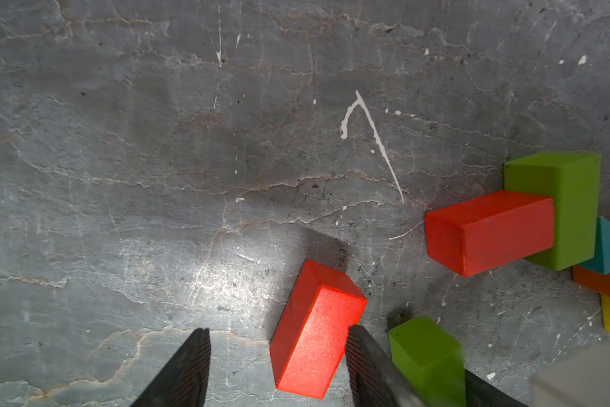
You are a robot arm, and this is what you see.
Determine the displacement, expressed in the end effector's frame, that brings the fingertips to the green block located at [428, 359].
right: 0.083 m / down: 0.046 m / forward: 0.025 m

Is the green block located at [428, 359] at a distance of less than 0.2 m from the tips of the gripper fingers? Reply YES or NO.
YES

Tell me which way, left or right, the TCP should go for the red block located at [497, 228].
right

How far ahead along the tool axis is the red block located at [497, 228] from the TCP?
0.053 m

